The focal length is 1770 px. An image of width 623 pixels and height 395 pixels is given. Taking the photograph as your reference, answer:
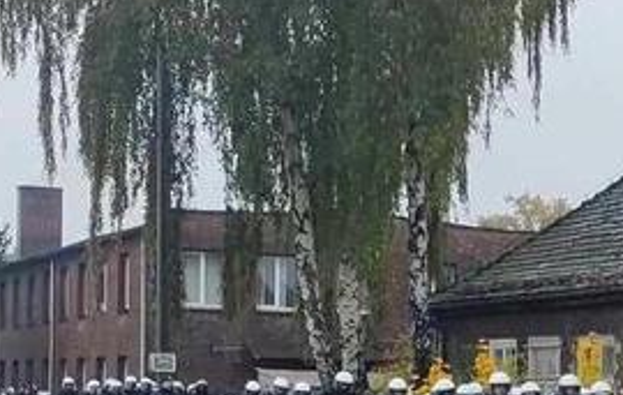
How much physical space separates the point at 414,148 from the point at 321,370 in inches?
168

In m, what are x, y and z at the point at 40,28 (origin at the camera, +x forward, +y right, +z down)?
(33.52, -5.15, -3.21)

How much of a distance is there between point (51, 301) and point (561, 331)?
30873mm

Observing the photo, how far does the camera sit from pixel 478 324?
33967 mm

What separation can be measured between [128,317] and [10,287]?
1581 cm

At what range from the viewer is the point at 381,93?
93.9ft

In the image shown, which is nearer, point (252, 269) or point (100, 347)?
point (252, 269)

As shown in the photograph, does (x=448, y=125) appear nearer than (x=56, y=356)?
Yes

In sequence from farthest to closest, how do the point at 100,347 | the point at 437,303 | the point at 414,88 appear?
1. the point at 100,347
2. the point at 437,303
3. the point at 414,88

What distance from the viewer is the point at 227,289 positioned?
3266 cm

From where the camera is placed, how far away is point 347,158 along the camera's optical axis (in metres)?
29.0

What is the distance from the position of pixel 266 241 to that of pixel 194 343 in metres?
17.4

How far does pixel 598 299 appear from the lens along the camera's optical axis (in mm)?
29726

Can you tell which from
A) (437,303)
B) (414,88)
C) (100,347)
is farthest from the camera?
(100,347)

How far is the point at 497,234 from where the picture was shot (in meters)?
55.8

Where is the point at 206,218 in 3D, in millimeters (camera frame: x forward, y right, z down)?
(49933, -2964, 582)

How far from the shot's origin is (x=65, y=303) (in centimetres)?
5801

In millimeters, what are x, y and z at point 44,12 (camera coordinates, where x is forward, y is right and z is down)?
(33355, -5039, -3500)

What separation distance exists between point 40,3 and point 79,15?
92cm

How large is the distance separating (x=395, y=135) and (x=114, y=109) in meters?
5.61

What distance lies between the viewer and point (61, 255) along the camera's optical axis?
58143 mm

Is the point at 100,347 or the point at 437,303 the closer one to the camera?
the point at 437,303

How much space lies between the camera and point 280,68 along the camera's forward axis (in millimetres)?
28988
